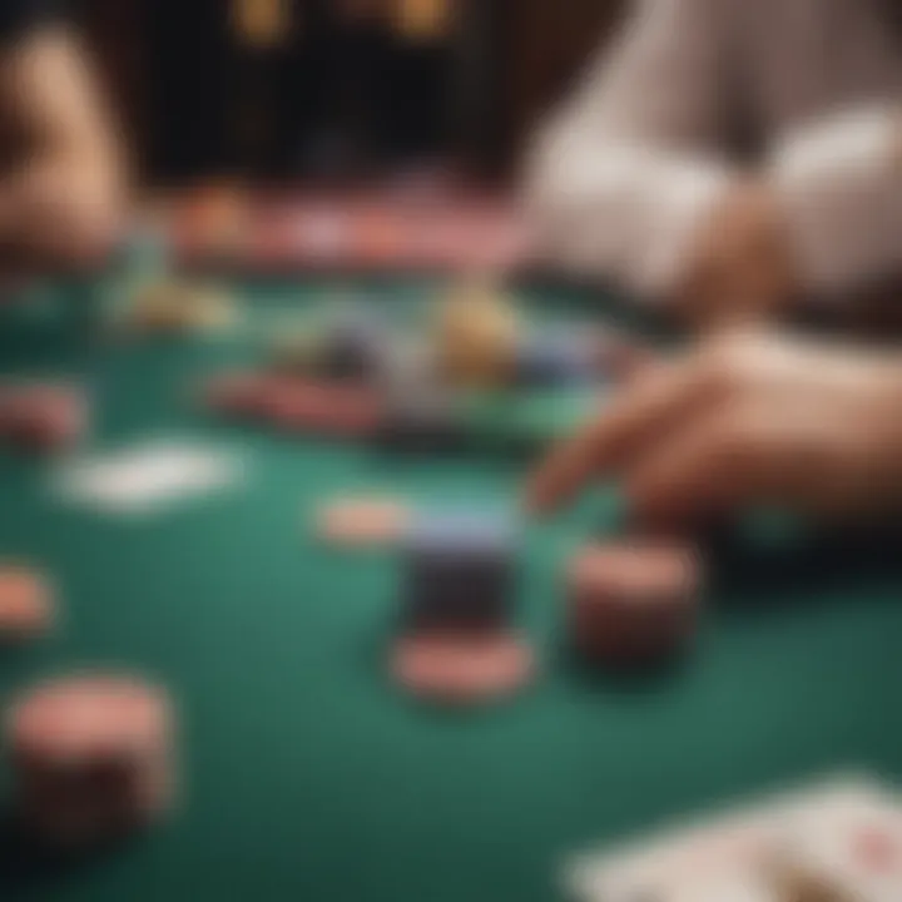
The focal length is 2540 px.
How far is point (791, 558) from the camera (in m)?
0.853
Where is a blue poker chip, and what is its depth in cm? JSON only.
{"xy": [464, 531], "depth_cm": 81.9}
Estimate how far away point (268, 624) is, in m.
0.793
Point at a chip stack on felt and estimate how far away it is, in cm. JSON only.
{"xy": [461, 610], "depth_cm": 79.1}
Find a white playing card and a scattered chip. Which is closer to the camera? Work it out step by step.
White playing card: pixel (147, 476), depth: about 93.3 cm
Scattered chip: pixel (462, 667), depth: about 74.8 cm
Comparison: 74.8 < 93.3
Answer: scattered chip
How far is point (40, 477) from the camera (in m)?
0.936
